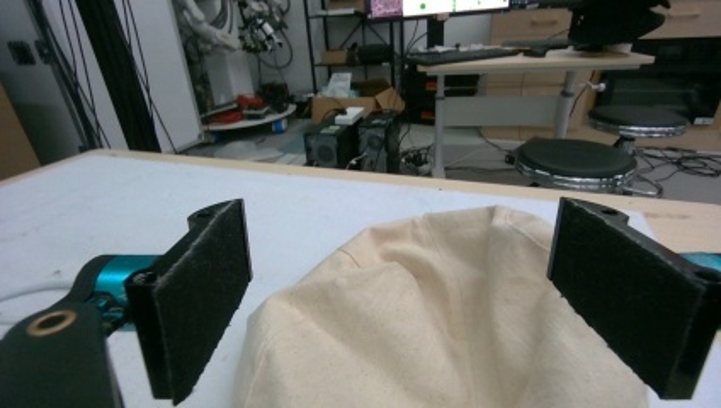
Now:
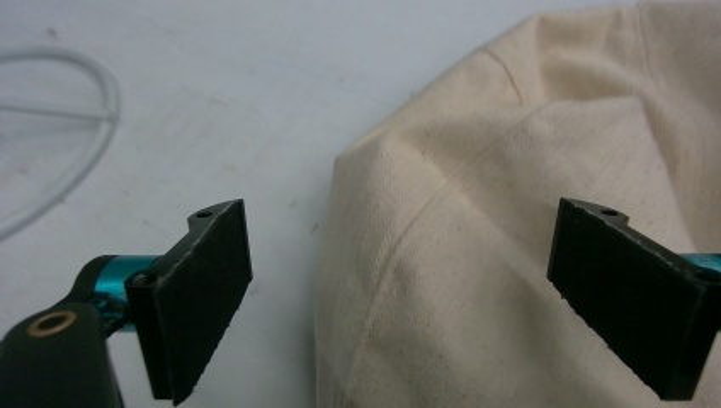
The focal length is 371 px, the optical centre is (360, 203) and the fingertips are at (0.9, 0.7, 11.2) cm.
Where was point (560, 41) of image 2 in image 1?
[387, 239]
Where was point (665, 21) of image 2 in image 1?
[435, 222]
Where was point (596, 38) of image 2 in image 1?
[406, 235]
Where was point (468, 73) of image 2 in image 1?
[330, 263]
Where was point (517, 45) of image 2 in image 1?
[358, 244]
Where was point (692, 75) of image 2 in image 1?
[454, 247]
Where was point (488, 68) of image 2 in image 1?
[341, 259]
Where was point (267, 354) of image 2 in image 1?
out of view
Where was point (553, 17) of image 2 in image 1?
[378, 227]
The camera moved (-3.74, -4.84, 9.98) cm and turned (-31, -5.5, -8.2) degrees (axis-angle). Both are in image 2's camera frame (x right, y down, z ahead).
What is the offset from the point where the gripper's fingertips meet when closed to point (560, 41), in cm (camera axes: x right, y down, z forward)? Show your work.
In image 1: (387, 239)
Lens distortion: small
Corrected for the turn = (387, 239) rotated by (31, 5.5, 8.2) degrees = (438, 33)
Shift in x = 438 - 560 = -122 px
Pixels from centre = 438 - 360 = 78 px
Depth = (focal length * move right - pixels from centre * move ahead) / shift = (371 * (-3.74) - 78 * 9.98) / (-122) = (-1387.54 - 778.44) / (-122) = -2165.98 / (-122) = 17.8 cm
Right of the camera: about 9.7 cm
Down from the camera: about -7.9 cm
From the fingertips = (right, down, depth) - fingertips = (9.7, -7.9, 17.8) - (0.9, 0.7, 11.2) = (8.8, -8.6, 6.6) cm
Between the fingers? no
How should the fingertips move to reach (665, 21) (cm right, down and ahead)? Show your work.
In image 1: (435, 222)
Lens distortion: small
Corrected for the turn = (435, 222) rotated by (31, 5.5, 8.2) degrees = (498, 19)
Shift in x = 498 - 665 = -167 px
Pixels from centre = 498 - 360 = 138 px
Depth = (focal length * move right - pixels from centre * move ahead) / shift = (371 * (-3.74) - 138 * 9.98) / (-167) = (-1387.54 - 1377.24) / (-167) = -2764.78 / (-167) = 16.6 cm
Right of the camera: about 13.8 cm
Down from the camera: about -8.2 cm
From the fingertips = (right, down, depth) - fingertips = (13.8, -8.2, 16.6) - (0.9, 0.7, 11.2) = (12.9, -8.9, 5.4) cm
Between the fingers? no
